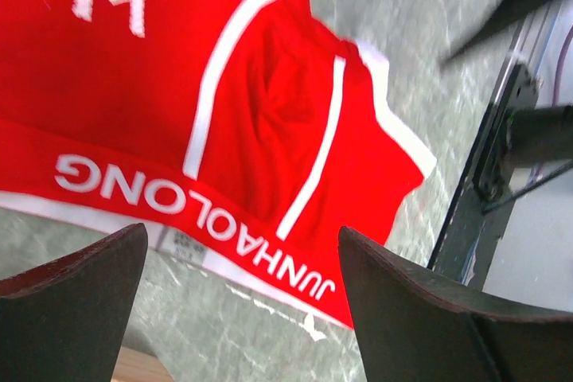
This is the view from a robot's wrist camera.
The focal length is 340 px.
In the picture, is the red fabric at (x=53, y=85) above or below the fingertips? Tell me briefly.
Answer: The red fabric at (x=53, y=85) appears above the fingertips in the picture.
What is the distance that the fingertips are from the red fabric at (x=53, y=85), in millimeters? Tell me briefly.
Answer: The red fabric at (x=53, y=85) is 123 mm away.
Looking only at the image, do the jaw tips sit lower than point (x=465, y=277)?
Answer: No.
